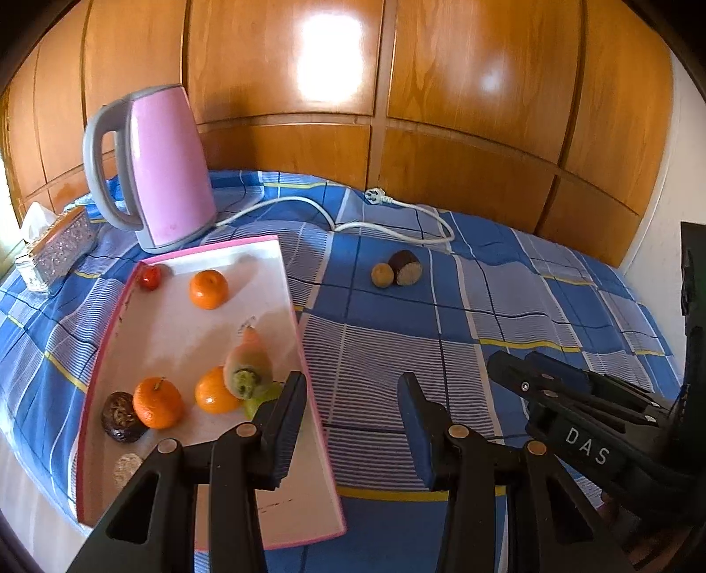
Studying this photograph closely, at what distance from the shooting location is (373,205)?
45.6cm

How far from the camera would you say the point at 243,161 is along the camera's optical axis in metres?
0.445

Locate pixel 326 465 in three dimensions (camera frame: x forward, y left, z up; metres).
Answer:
(0.132, 0.013, -0.088)

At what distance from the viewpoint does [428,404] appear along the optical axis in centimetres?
9.0

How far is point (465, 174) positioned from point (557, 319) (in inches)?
12.16

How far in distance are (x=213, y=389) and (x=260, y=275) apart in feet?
0.518

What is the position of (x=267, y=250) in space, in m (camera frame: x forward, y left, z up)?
(0.304, 0.097, 0.067)

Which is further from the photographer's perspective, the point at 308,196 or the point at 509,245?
the point at 308,196

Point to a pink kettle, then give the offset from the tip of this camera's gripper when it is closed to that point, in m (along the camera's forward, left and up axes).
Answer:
(161, 165), offset (0.119, 0.241, 0.217)

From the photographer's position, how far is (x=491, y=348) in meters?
0.250

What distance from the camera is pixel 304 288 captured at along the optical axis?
11.32 inches

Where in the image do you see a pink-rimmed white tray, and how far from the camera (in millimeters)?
(294, 511), 130 millimeters

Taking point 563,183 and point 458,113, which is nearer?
point 458,113

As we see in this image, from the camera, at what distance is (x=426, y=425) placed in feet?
0.260

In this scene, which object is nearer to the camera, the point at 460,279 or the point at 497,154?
the point at 460,279

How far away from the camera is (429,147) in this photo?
0.411 m

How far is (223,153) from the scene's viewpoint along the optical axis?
1.417 feet

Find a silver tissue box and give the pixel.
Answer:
(58, 248)

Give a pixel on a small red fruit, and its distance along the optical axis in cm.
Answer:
[150,277], 25.3 cm

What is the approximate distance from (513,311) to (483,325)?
58 millimetres

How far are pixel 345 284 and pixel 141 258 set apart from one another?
12.23 inches

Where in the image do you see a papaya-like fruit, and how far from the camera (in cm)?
(247, 366), 13.6 cm
